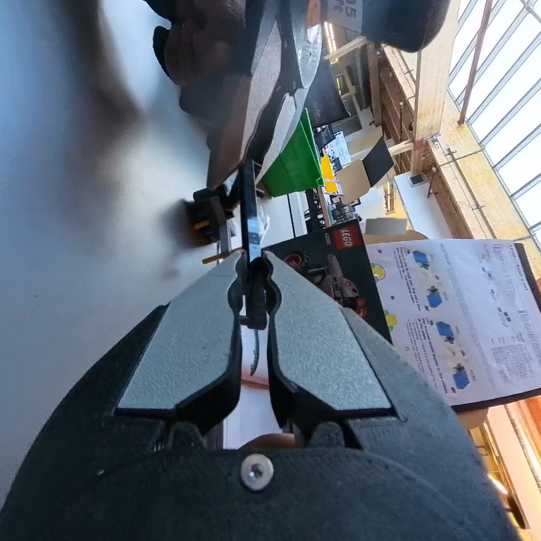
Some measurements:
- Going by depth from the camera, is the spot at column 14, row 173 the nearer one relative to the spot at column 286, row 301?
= no
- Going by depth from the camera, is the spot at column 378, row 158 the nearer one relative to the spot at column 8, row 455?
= no
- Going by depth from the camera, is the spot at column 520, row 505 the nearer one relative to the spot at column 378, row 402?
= no
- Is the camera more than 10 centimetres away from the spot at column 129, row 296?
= yes
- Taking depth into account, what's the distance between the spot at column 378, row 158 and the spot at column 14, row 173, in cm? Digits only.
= 232.8
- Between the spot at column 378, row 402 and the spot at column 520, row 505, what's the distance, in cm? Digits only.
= 642.0
